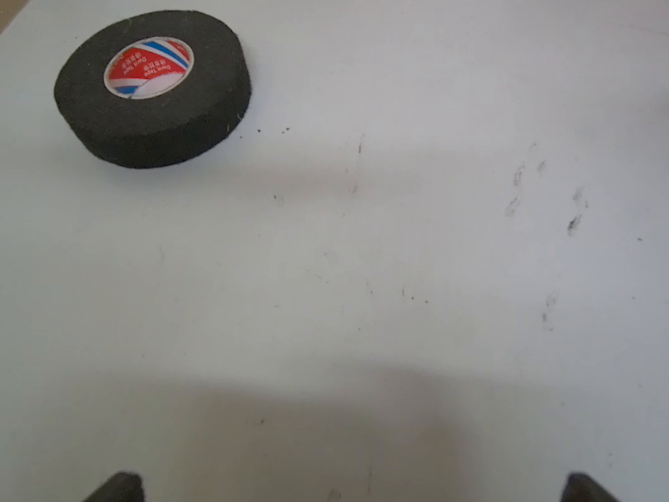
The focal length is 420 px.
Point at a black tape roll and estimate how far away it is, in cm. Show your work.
Pixel: (150, 93)
Opposite edges: (64, 118), (245, 62)
Span in pixels = √((245 - 64)² + (118 - 62)²) = 189 px
True span ≈ 8.5 cm
Depth = focal length × true span / span in pixels = 420 × 8.5 / 189 = 18.9 cm
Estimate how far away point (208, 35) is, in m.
0.213
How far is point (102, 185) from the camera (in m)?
0.194
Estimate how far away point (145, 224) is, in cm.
18.2
